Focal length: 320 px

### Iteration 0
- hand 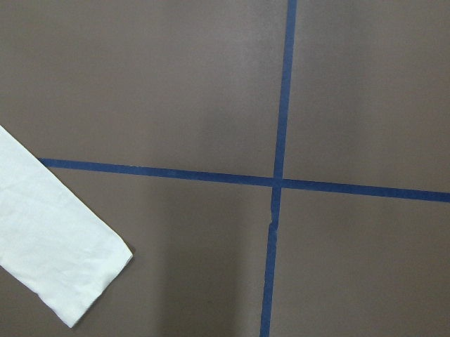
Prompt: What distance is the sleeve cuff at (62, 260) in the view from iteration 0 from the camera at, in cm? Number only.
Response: 38.3

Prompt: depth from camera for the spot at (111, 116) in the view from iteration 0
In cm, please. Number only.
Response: 39.0


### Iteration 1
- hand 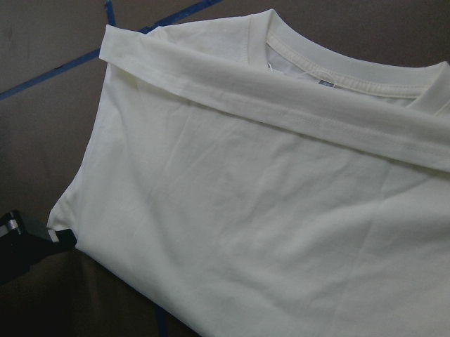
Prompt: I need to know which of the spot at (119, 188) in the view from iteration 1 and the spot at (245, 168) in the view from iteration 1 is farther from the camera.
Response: spot at (119, 188) in the view from iteration 1

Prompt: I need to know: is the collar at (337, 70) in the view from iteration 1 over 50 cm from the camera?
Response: nope

